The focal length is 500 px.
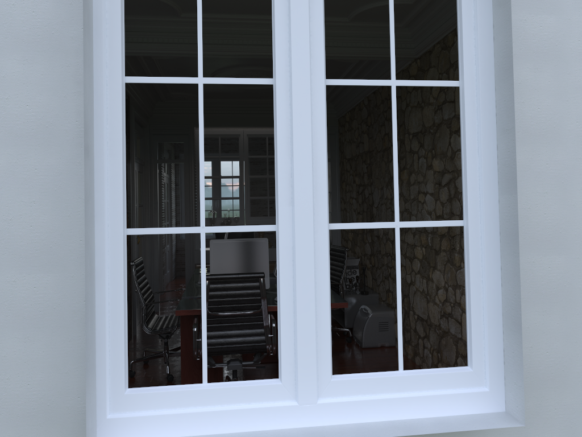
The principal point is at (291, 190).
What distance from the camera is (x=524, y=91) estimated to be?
2121 mm

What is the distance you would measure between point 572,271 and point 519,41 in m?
1.00

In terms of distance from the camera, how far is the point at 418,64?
449 centimetres

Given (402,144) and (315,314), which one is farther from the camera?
(402,144)

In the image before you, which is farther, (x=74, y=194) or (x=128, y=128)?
(x=128, y=128)

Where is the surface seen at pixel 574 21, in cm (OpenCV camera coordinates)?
(122, -73, 216)

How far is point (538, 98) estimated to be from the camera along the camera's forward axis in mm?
2127

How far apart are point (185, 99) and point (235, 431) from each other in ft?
19.1

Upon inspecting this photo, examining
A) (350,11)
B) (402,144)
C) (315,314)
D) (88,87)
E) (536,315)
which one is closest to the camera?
(88,87)

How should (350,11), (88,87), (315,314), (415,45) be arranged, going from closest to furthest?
(88,87) → (315,314) → (350,11) → (415,45)

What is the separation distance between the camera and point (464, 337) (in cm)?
370

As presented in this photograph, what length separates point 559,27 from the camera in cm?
215

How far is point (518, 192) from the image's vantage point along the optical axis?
82.8 inches

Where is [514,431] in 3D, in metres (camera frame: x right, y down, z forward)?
(0.92, 0.99, 2.07)

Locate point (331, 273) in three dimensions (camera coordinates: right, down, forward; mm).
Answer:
(444, 927, 5582)

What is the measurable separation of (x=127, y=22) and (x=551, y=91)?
323 cm

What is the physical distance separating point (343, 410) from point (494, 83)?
137 cm

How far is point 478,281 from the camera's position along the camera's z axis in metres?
1.94

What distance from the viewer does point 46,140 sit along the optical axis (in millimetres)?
1867

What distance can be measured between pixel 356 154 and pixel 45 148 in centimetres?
516

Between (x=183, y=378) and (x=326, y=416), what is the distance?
8.33 ft

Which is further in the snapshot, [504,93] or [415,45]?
[415,45]

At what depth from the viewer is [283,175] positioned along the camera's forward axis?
1855mm
